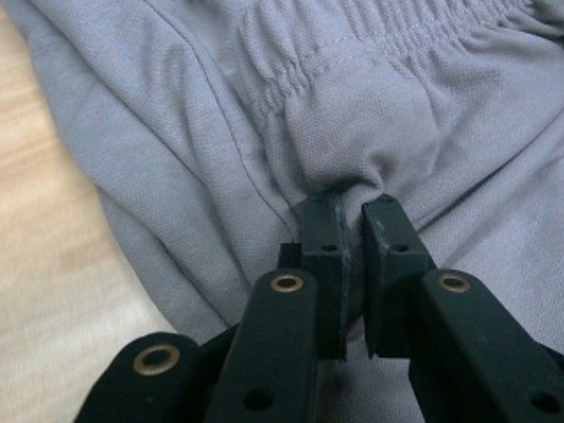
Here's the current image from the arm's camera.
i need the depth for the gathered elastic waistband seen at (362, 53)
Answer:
Along the camera's viewing axis, the gathered elastic waistband seen at (362, 53) is 0.104 m out.
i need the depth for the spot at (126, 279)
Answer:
Along the camera's viewing axis, the spot at (126, 279) is 0.106 m out.
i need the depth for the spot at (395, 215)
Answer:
Along the camera's viewing axis, the spot at (395, 215) is 0.088 m out.
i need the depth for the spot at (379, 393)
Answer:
Along the camera's viewing axis, the spot at (379, 393) is 0.082 m out.
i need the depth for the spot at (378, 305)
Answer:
Along the camera's viewing axis, the spot at (378, 305) is 0.077 m out.
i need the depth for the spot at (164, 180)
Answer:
Along the camera's viewing axis, the spot at (164, 180) is 0.102 m out.
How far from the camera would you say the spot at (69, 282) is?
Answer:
Along the camera's viewing axis, the spot at (69, 282) is 0.112 m out.
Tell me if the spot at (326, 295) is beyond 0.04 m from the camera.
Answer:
yes
